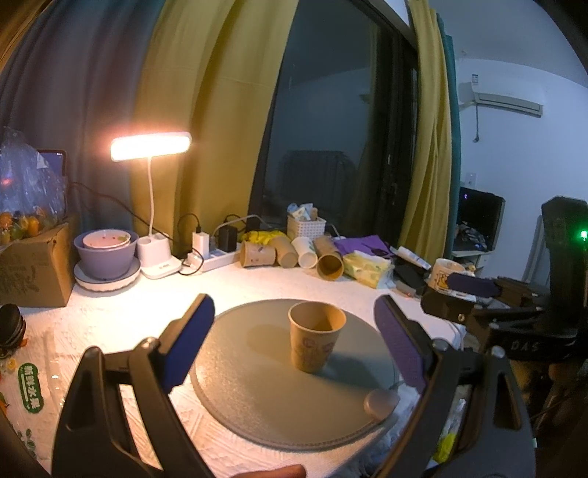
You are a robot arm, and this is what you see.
**Question:** Tell me the distance from the viewpoint to the paper cup at <316, 336>. Give it in millimetres.
**Answer:** Around 243 mm

**Question:** I'm trying to tell which is farther from the camera, the round grey mat at <257, 396> or the spot at pixel <330, 164>.
**Answer:** The spot at pixel <330, 164>

**Question:** what is distance of the spot at pixel <369, 398> to the camera
Give it in millimetres.
**Answer:** Around 215 mm

**Question:** The spot at pixel <201, 82> and the spot at pixel <218, 413>: which of them is farther from the lens?
**Answer:** The spot at pixel <201, 82>

**Question:** Find the distance between the spot at pixel <370, 324> and the camera. Give it in millimetres.
**Answer:** Around 395 mm

**Question:** The spot at pixel <296, 56> is how far from the camera (millimetres)?
**Answer:** Around 659 mm

**Question:** Looking at this photo, what's the depth of the spot at pixel <307, 298> (millimetres)?
**Answer:** Around 476 mm

